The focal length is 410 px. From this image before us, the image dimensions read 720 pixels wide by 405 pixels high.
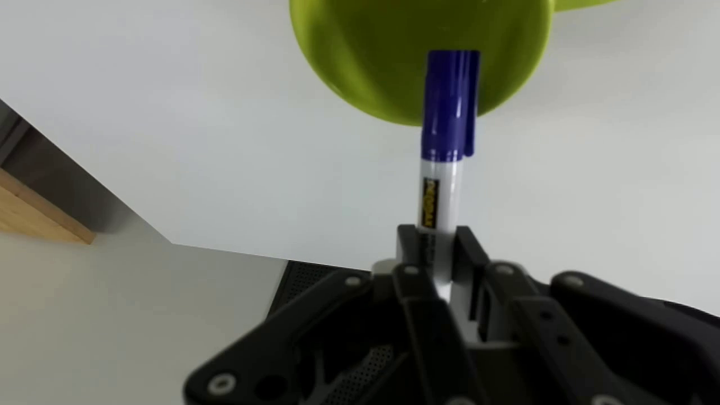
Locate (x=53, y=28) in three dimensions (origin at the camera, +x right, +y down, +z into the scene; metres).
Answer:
(-0.239, -0.135, 0.319)

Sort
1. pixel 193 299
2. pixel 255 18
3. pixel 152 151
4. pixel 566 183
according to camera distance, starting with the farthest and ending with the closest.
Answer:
pixel 193 299
pixel 152 151
pixel 566 183
pixel 255 18

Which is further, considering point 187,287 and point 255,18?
point 187,287

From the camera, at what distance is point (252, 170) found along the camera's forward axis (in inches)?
16.31

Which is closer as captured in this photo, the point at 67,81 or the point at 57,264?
the point at 67,81

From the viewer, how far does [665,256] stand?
1.186 feet

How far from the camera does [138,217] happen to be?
1.055m

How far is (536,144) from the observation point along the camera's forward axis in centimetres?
29.1

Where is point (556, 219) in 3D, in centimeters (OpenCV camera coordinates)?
(16.7, 1.3, 35.7)

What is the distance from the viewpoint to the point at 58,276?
101.4 centimetres

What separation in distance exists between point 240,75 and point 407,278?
0.797 feet

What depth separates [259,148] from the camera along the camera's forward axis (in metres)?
0.380

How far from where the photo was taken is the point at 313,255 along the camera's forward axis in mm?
551

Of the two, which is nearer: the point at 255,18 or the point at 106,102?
the point at 255,18

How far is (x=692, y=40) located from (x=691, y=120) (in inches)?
2.28

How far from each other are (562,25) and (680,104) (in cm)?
8.9

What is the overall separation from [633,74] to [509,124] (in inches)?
2.93

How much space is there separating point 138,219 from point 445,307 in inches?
44.14

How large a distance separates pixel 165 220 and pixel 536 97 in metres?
0.516

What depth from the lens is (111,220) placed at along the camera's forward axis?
1.072 meters

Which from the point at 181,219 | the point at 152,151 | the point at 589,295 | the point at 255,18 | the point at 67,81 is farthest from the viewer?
the point at 181,219

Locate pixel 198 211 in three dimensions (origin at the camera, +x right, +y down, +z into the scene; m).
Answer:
(-0.211, 0.010, 0.531)

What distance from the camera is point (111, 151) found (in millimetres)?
457
